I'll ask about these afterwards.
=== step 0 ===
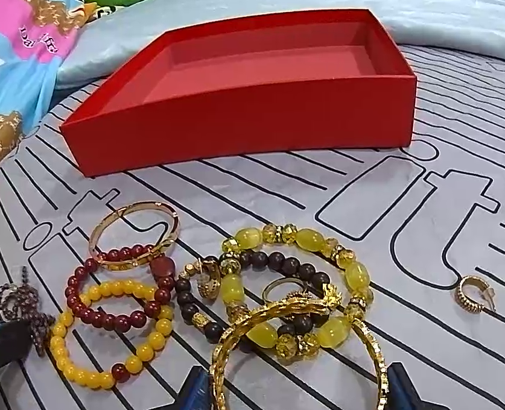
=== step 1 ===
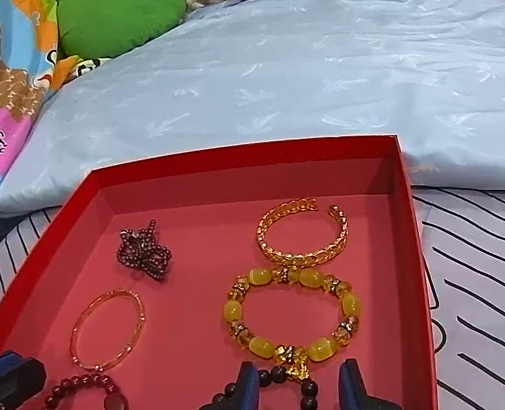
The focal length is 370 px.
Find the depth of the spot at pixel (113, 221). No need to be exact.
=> 12 in.
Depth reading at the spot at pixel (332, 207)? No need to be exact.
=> 10 in.
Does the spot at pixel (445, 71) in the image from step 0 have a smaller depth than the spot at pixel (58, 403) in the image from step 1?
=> No.
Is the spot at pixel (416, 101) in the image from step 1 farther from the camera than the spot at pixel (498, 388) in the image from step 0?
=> Yes.
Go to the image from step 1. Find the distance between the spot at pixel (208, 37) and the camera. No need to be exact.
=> 26 in.
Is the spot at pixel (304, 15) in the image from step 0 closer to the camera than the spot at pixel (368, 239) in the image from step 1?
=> No.
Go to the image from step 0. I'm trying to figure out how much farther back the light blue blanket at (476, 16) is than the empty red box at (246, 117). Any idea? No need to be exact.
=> 8 in.
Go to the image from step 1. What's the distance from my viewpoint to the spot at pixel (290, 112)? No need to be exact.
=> 13 in.
